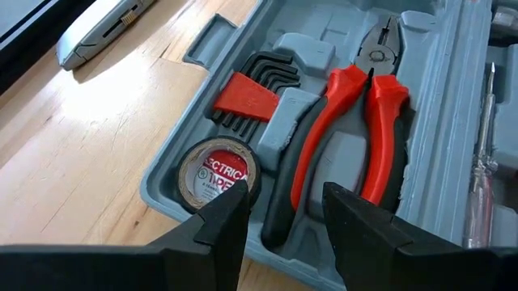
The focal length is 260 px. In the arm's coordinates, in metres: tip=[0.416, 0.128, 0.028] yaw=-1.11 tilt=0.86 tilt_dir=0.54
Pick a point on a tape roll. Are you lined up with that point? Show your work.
Tape roll: pixel (219, 171)
Going straight down, the gripper lands at: (286, 203)
Gap right in the picture ~ -0.033 m
Gap up in the picture ~ 0.019 m
Picture right, in the arm's axes = (cos(yaw), sin(yaw)) = (cos(-1.11), sin(-1.11)) = (0.445, -0.896)
Picture up, in the arm's axes = (-sin(yaw), cos(yaw)) = (0.896, 0.445)
Move = gap right * picture right + gap up * picture up = -0.033 * (0.445, -0.896) + 0.019 * (0.896, 0.445) = (0.002, 0.038) m
Target = tip + move = (0.416, 0.128) + (0.002, 0.038) = (0.418, 0.166) m
Length of the move = sqrt(0.002**2 + 0.038**2) = 0.038 m
Lined up (within 0.02 m)? 0.038 >= 0.02, so no
